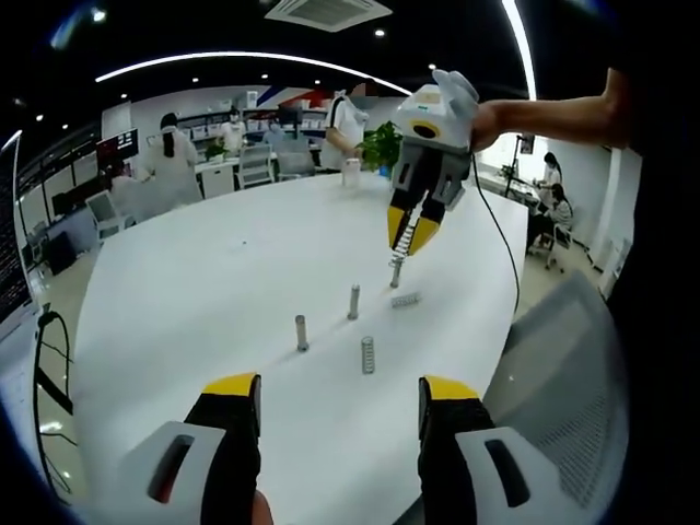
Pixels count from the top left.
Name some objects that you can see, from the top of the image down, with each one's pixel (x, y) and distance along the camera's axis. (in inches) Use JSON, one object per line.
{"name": "black monitor", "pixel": [293, 115], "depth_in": 133.8}
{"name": "green potted plant", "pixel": [381, 147], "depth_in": 30.4}
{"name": "green potted plant", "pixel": [216, 152], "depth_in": 110.7}
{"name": "gray chair", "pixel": [295, 161], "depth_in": 85.4}
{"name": "gray chair", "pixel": [255, 168], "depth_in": 106.9}
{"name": "white cabinet", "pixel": [217, 182], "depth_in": 96.6}
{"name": "metal bolt", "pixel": [353, 312], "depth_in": 13.5}
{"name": "metal bolt", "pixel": [300, 319], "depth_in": 10.3}

